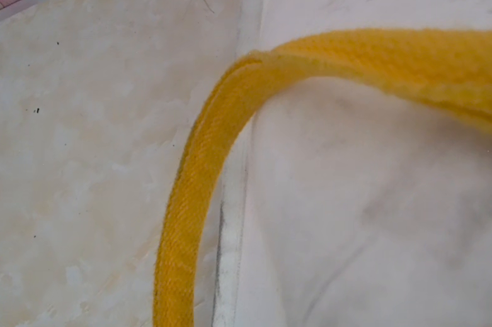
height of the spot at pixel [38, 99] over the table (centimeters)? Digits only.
0.0
